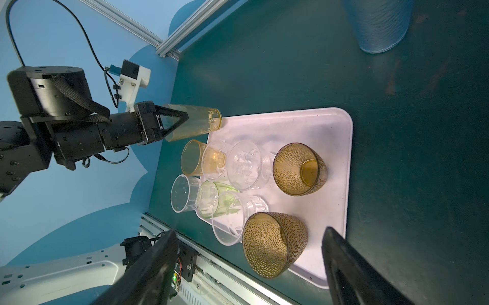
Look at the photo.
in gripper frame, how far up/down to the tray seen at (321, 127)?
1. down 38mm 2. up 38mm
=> 1
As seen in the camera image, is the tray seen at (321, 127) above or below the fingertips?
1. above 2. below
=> 1
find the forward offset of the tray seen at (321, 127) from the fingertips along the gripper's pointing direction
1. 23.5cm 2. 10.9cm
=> 1
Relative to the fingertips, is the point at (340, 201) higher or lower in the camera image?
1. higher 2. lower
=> 1
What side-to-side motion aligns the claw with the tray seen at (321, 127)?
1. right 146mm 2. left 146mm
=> 1
